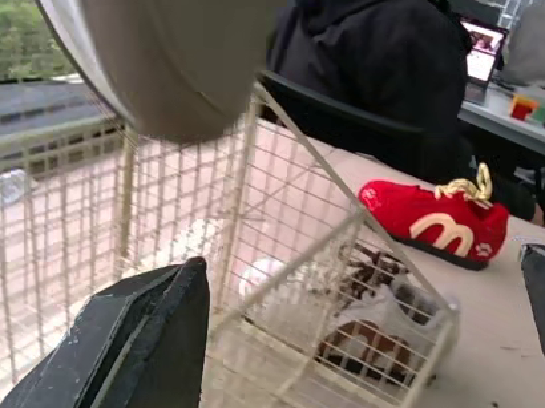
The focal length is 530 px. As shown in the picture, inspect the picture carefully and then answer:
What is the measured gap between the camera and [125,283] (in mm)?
81

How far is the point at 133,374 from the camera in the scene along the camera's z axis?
6.3cm

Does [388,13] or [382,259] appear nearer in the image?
[382,259]

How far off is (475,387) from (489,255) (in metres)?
0.18

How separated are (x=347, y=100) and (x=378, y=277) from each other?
23.44 inches

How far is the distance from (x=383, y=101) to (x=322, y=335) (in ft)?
1.97

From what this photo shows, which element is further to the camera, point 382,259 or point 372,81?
point 372,81

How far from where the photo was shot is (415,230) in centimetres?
54.3

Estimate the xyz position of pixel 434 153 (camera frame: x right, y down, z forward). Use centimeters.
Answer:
(26.9, -8.5, 86.1)

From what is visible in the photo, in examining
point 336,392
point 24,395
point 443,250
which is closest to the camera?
point 24,395

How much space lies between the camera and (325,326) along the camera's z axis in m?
0.36

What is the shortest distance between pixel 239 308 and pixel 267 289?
0.02 meters

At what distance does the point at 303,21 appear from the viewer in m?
0.95

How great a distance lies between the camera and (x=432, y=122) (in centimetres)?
87.2

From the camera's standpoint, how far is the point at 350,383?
1.197ft

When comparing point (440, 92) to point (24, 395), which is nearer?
point (24, 395)

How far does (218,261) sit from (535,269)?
0.30 m

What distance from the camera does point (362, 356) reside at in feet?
1.23

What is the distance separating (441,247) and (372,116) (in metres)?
0.38

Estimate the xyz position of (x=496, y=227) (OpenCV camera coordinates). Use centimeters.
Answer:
(22.8, 2.4, 51.7)

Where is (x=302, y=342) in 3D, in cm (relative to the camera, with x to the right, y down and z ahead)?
(2.2, 10.0, 37.5)

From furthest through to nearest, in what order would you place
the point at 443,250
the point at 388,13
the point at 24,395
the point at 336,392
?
the point at 388,13 → the point at 443,250 → the point at 336,392 → the point at 24,395

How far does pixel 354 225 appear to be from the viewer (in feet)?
0.95
